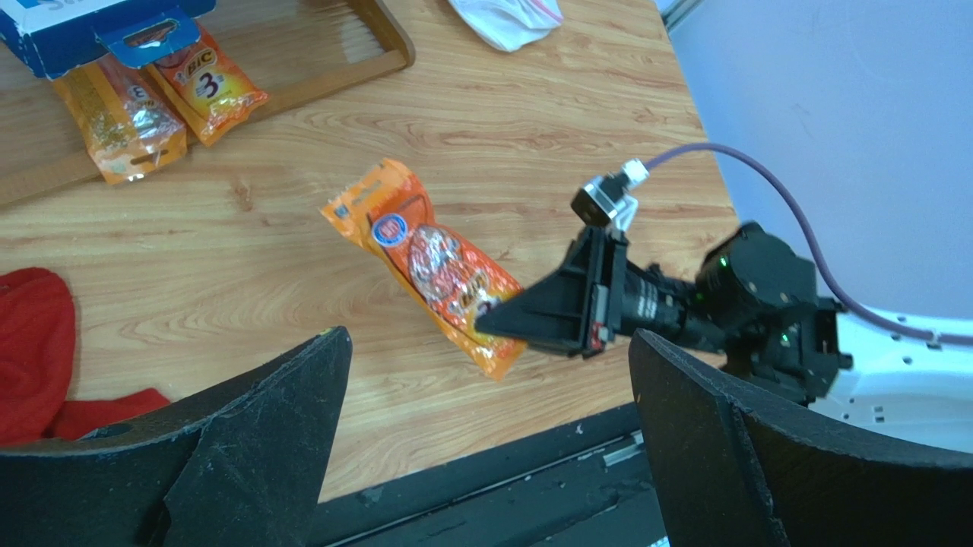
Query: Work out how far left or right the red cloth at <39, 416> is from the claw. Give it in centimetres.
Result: Left 29.7 centimetres
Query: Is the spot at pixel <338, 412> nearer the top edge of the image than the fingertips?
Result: No
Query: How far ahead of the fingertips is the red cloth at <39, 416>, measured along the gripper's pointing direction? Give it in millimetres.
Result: Approximately 51 millimetres
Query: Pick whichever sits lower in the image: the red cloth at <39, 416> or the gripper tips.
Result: The red cloth at <39, 416>
